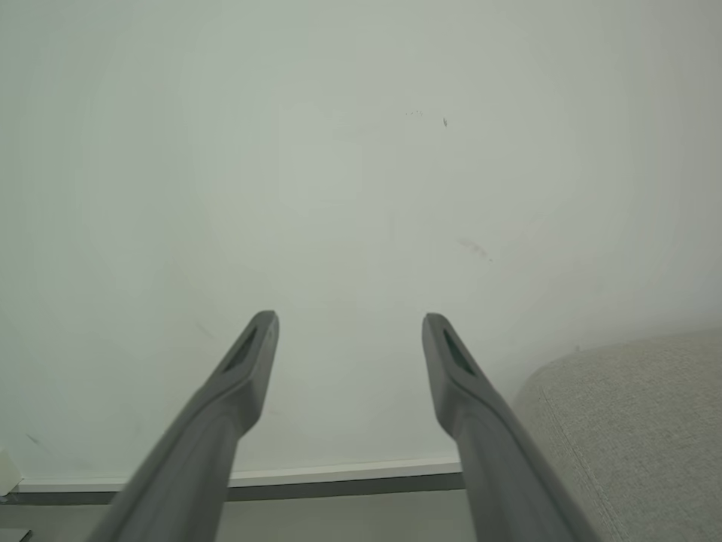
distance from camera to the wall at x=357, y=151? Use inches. 18.7
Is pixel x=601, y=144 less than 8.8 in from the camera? no
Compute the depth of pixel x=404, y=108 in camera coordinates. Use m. 0.455
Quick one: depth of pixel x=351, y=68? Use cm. 44.6
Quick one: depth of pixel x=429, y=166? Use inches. 18.6
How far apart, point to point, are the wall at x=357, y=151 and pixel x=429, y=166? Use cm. 9.2
